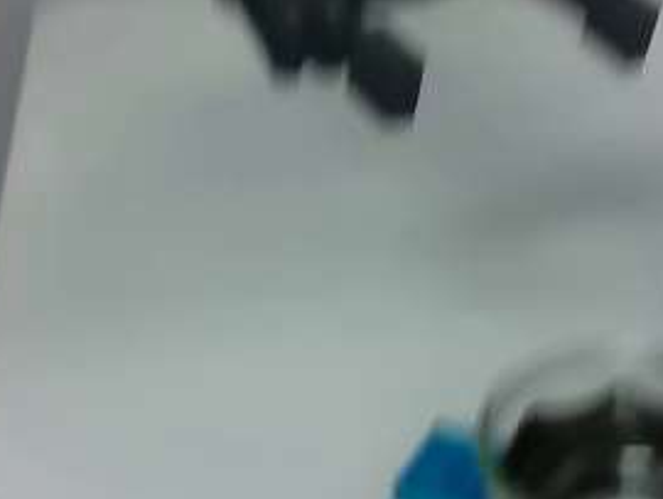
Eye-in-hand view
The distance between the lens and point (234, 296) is 0.55 m.
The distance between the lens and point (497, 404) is 0.42 m.
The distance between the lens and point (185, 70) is 0.70 m.
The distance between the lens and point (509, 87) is 0.64 m.
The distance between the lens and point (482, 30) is 0.68 m.
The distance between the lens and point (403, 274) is 0.54 m.
